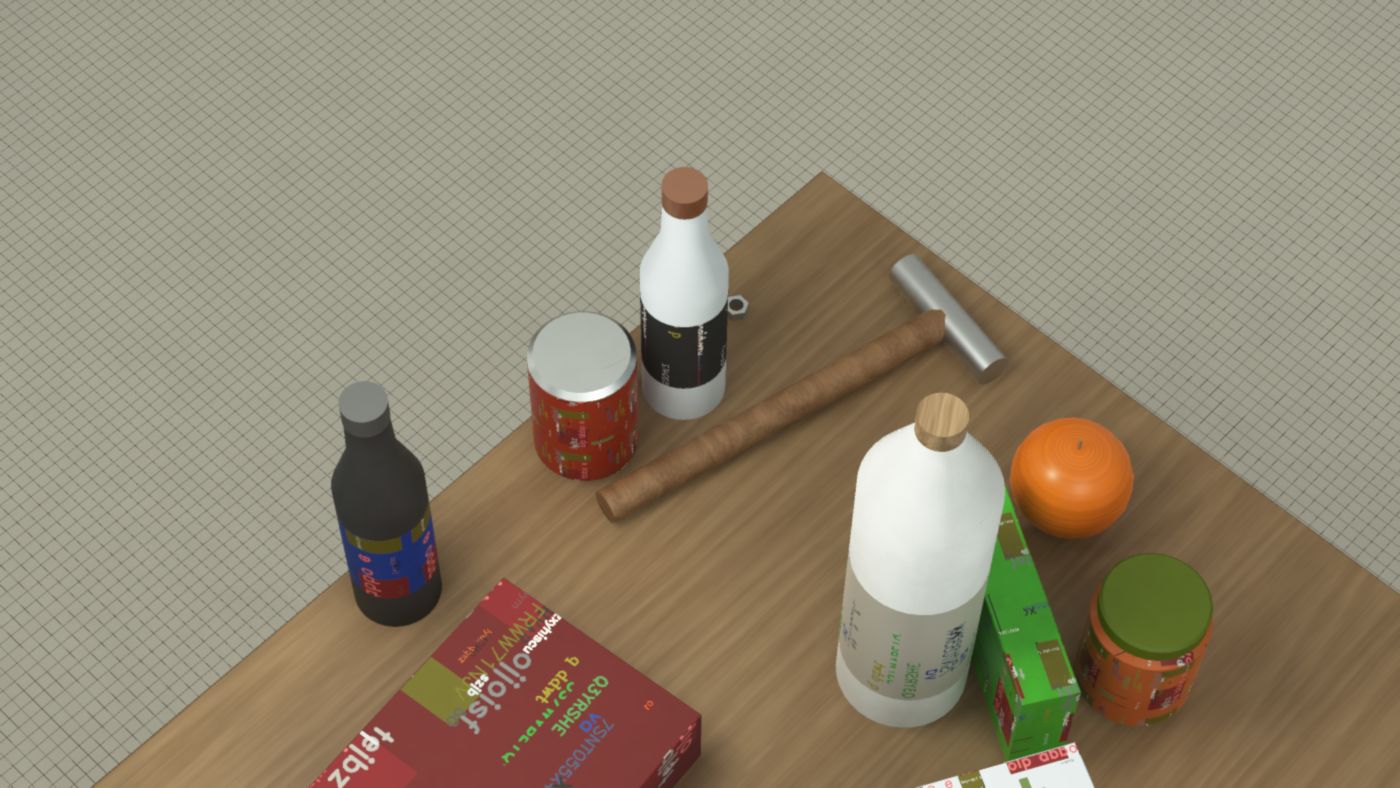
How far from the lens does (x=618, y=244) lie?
9.291 feet

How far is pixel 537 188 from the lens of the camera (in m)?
2.88

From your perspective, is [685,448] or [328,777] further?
[685,448]

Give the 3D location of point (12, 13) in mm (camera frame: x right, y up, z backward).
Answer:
(-826, 457, -3016)

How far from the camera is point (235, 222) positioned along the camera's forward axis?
2845mm

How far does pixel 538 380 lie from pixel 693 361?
11.6 cm

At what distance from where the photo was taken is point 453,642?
162.2cm

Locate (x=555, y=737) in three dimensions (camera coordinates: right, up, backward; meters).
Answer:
(-0.091, -0.217, -1.586)

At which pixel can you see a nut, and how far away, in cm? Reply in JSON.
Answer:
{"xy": [740, 303], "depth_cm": 184.3}

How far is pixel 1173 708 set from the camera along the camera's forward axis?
1647 millimetres

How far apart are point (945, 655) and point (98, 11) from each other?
1.80 metres

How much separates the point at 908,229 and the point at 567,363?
1.22 metres

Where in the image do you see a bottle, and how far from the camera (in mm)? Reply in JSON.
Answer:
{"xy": [684, 304], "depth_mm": 1674}

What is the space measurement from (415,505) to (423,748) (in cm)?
15.3

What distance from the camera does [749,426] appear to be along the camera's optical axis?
1759 mm

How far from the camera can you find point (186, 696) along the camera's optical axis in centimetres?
251.4

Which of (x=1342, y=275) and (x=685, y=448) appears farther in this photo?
(x=1342, y=275)

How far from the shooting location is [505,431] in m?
2.69

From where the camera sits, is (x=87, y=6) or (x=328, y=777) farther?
(x=87, y=6)
